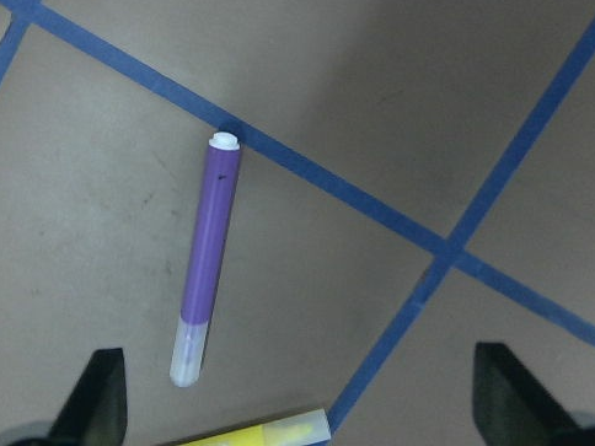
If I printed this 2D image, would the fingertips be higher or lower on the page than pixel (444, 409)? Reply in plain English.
In the 2D image, the fingertips appear higher than pixel (444, 409).

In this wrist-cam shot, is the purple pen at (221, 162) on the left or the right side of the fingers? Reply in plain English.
To center on the purple pen at (221, 162), the arm must translate left.

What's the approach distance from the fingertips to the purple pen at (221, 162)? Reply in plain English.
Projected onto the approach axis, the distance from the fingertips to the purple pen at (221, 162) comes to 0.117 m.

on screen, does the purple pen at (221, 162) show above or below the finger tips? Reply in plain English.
In the 2D image, the purple pen at (221, 162) is above the finger tips.

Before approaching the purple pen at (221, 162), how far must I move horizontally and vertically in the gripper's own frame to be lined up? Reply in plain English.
The alignment correction needed for the purple pen at (221, 162) in the tool frame is 0.028 m left and 0.040 m up.

